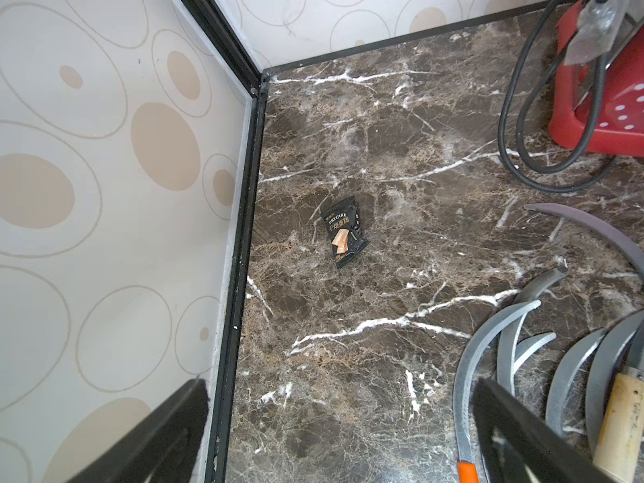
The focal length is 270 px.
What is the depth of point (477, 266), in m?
0.31
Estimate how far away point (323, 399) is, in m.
0.32
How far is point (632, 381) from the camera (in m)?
0.24
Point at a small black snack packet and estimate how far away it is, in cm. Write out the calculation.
Position in the image: (342, 217)
Edge pixels: (337, 203), (354, 257)
Apparent size = √((354 − 337)² + (257 − 203)²) = 57 px
Actual size ≈ 7.5 cm
Distance from the camera = focal length × actual size / apparent size = 270 × 7.5 / 57 = 35.5 cm
